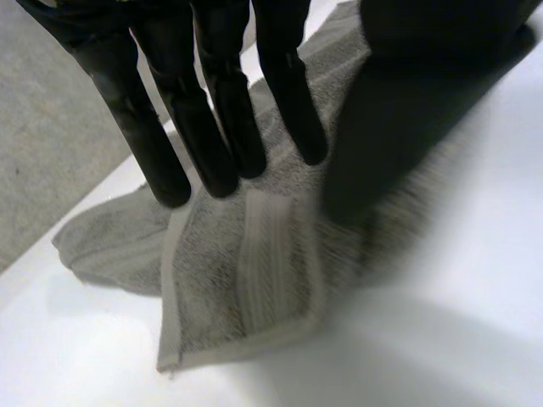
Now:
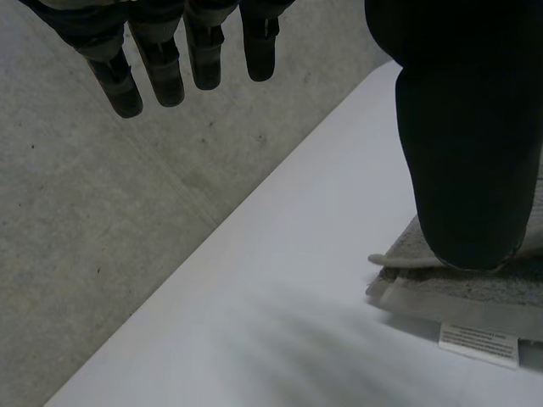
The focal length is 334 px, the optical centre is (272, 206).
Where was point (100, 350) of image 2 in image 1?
[26, 253]
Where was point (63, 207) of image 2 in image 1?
out of view
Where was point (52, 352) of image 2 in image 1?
out of view
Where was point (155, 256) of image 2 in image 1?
[84, 160]
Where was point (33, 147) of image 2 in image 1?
out of view
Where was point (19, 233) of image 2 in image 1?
out of view
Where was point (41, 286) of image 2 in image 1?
out of view
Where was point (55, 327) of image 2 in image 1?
out of view
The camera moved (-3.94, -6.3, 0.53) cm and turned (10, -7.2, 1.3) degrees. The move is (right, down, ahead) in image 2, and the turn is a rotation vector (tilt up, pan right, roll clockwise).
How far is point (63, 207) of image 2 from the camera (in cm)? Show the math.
Match in image 1: out of view, so can't triangulate
Depth by eye ≈ 55.1 cm
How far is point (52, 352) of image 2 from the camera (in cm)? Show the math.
Match in image 1: out of view, so can't triangulate
Depth by eye ≈ 54.4 cm
